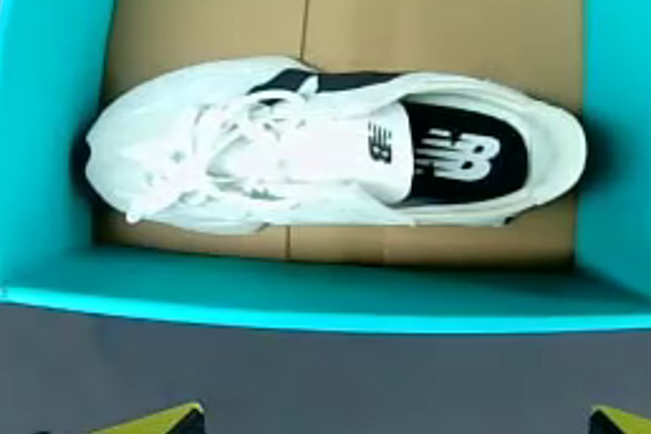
**To help someone find the tongue, should I tell them to look right of the black insole in the image?**
no

**Would you need to subtract from the black insole's x-coordinate to reach the centre's x?**
yes

